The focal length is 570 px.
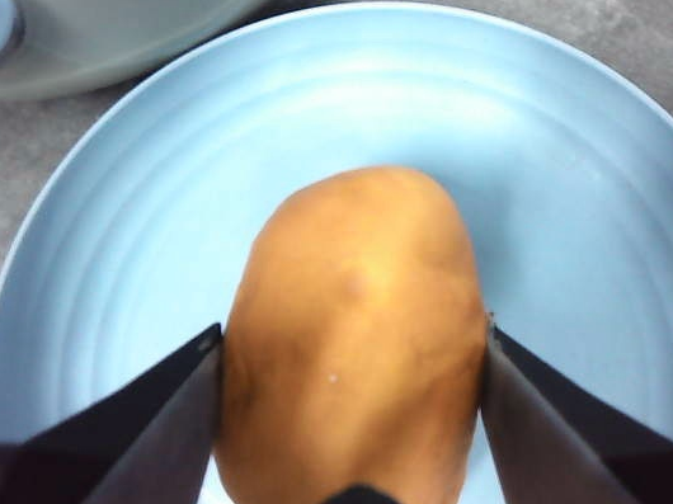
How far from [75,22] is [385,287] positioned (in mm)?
94

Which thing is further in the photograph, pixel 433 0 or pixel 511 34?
pixel 433 0

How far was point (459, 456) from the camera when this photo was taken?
0.11 metres

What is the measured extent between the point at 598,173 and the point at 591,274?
0.03 meters

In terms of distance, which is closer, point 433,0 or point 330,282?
point 330,282

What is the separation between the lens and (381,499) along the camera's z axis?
2.74 inches

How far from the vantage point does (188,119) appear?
165 mm

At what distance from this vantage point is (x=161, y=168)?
0.17m

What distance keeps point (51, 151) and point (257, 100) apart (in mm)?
72

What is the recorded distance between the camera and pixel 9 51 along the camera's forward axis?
0.13 metres

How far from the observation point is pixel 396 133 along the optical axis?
0.558ft

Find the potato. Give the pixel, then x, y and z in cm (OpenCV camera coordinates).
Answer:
(354, 257), at (0.3, 0.1, 10.7)

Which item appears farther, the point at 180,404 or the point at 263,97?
the point at 263,97

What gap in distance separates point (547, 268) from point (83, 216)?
0.13 metres

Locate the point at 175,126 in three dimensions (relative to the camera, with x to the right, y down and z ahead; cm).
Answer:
(-4.6, -3.6, 16.4)

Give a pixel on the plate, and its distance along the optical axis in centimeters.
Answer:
(594, 180), 16.1 centimeters

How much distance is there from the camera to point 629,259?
0.520ft

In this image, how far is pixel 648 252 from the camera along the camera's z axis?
0.515ft

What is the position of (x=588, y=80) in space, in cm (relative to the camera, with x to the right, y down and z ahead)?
(6.8, -4.6, 15.1)
